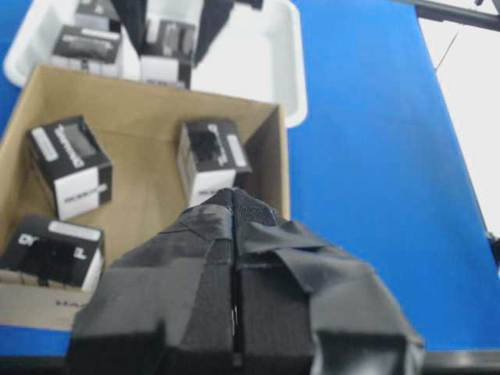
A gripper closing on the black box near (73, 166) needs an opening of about 5.8cm.
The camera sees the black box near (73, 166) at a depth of 37.2cm.
